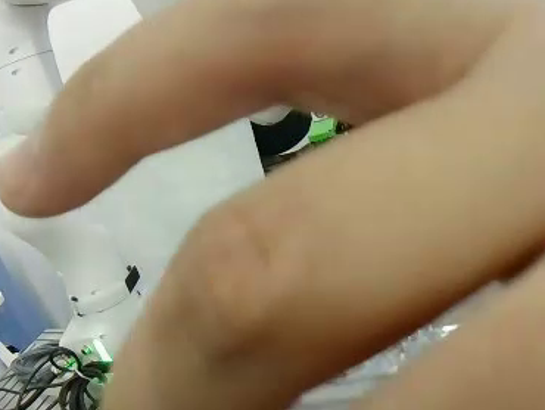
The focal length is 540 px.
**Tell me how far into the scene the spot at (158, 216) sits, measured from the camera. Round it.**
The camera is 204 centimetres from the spot at (158, 216).

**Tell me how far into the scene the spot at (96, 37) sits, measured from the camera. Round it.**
The camera is 187 centimetres from the spot at (96, 37).

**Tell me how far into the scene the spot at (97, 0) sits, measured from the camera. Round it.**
The camera is 181 centimetres from the spot at (97, 0).

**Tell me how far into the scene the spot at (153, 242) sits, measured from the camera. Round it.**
The camera is 208 centimetres from the spot at (153, 242).

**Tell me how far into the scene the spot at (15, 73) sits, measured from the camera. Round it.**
The camera is 70 centimetres from the spot at (15, 73).

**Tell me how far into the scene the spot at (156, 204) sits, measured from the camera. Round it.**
The camera is 202 centimetres from the spot at (156, 204).

